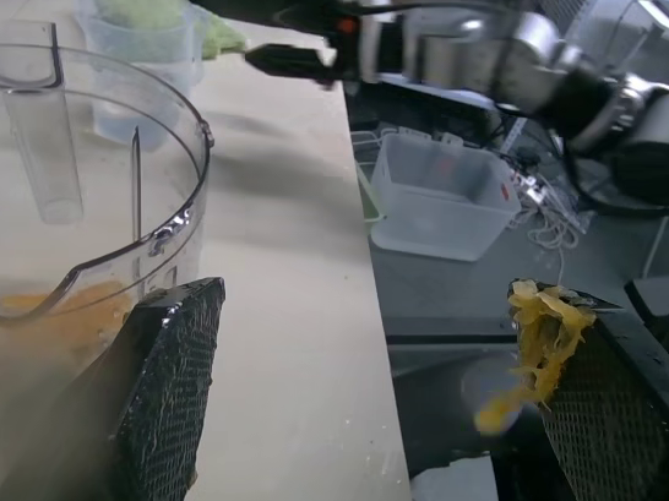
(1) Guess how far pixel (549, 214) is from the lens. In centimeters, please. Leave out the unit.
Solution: 157.8
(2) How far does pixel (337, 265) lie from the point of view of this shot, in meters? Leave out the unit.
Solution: 0.412
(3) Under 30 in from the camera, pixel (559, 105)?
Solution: Yes.
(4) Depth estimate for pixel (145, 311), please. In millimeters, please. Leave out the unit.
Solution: 74
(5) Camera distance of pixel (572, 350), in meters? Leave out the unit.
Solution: 0.082
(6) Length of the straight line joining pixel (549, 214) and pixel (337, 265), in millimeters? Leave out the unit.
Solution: 1365
